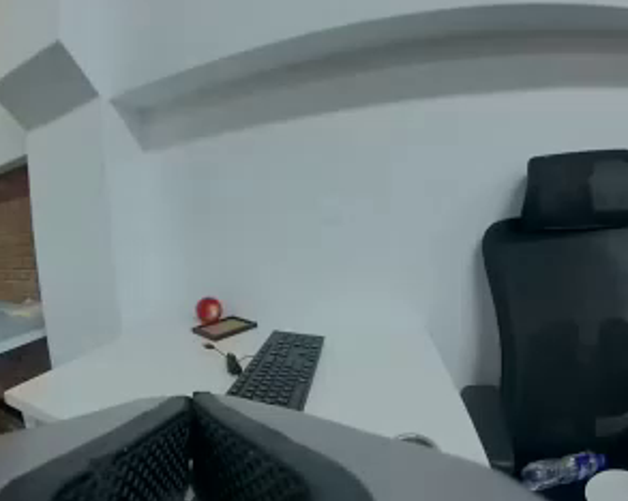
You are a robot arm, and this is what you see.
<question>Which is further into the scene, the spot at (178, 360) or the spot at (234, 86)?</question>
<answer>the spot at (234, 86)</answer>
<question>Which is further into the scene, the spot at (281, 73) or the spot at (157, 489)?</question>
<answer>the spot at (281, 73)</answer>
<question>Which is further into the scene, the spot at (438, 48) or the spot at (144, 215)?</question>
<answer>the spot at (144, 215)</answer>
